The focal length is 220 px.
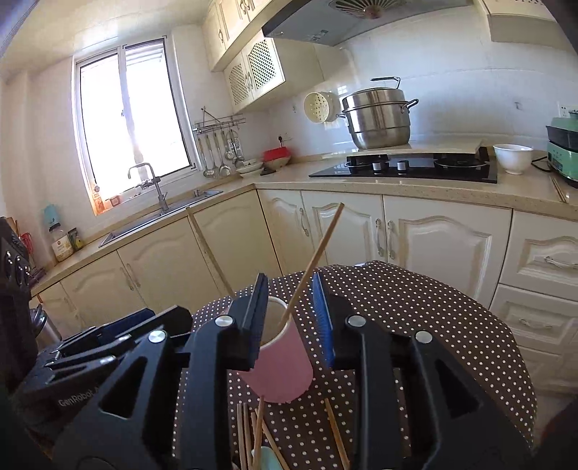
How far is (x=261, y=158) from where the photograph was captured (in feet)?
6.199

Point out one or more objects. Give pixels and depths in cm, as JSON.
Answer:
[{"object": "cup", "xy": [281, 372], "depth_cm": 18.2}]

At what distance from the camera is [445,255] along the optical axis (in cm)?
53.9

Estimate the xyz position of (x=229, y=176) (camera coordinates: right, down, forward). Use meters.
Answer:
(-0.499, -0.383, 1.759)

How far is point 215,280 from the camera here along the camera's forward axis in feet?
4.027

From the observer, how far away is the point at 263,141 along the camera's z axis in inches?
74.85

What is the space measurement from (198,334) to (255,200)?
1274 mm

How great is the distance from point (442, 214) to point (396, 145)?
15.99 inches

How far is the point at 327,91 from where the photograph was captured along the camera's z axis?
129.3 centimetres

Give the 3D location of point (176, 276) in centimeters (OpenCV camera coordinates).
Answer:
(-62.5, 29.4, 108.2)

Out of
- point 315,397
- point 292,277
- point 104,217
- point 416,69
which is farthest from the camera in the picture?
point 104,217

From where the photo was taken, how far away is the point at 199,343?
6.6cm

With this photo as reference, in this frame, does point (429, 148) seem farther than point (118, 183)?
No

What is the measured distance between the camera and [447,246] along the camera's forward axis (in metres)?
0.527

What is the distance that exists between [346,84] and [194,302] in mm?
1597

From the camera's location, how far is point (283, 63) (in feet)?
3.528

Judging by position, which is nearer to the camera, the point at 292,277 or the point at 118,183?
the point at 292,277

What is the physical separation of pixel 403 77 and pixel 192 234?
1.402 m
